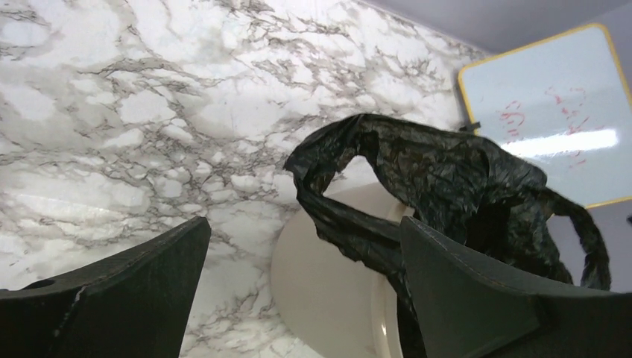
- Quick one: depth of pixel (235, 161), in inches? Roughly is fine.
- 17 in
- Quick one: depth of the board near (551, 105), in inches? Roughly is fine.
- 25 in
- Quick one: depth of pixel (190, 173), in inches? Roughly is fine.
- 15 in
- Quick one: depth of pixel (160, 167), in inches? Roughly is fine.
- 15 in
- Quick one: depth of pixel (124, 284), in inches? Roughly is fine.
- 3 in
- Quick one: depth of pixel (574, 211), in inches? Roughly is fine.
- 11 in
